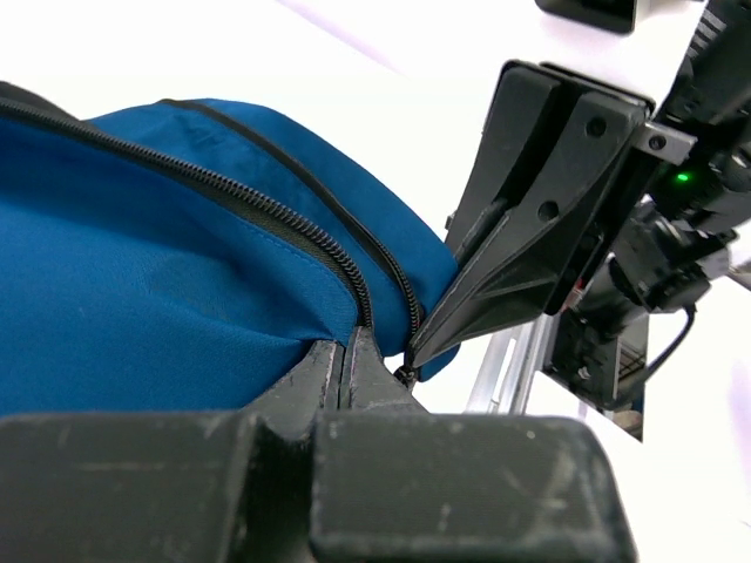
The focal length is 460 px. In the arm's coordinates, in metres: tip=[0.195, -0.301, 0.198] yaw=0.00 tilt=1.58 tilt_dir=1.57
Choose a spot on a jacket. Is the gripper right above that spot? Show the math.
Jacket: at (177, 283)
Spot straight below the gripper: (350, 337)
Gap right in the picture ≈ -0.054 m
Gap up in the picture ≈ 0.000 m
Picture right, in the arm's axes = (cos(yaw), sin(yaw)) = (cos(0.00), sin(0.00)) = (1.000, 0.000)
Picture up, in the arm's axes = (-sin(yaw), cos(yaw)) = (0.000, 1.000)
Move = gap right · picture right + gap up · picture up = -0.054 · (1.000, 0.000) + 0.000 · (0.000, 1.000) = (-0.054, 0.000) m
Goal = tip + move = (0.195, -0.301) + (-0.054, 0.000) = (0.141, -0.301) m
Length of the move = √((-0.054)² + 0.000²) = 0.054 m
Lined up (within 0.02 m)? 0.054 ≥ 0.02, so no
